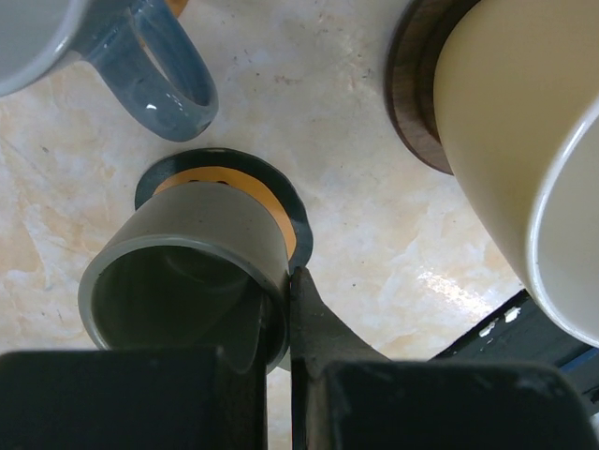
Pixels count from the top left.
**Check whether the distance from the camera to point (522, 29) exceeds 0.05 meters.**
yes

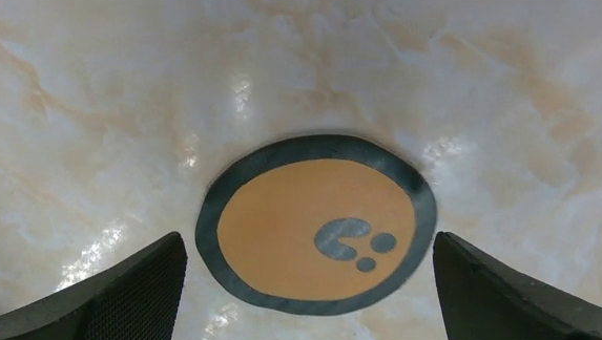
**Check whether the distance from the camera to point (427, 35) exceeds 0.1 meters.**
yes

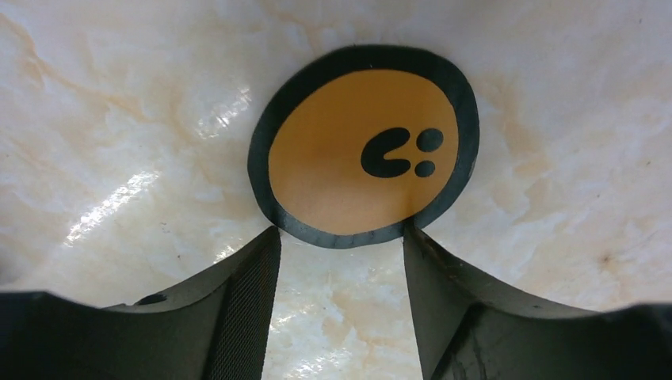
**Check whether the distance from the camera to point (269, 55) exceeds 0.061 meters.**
yes

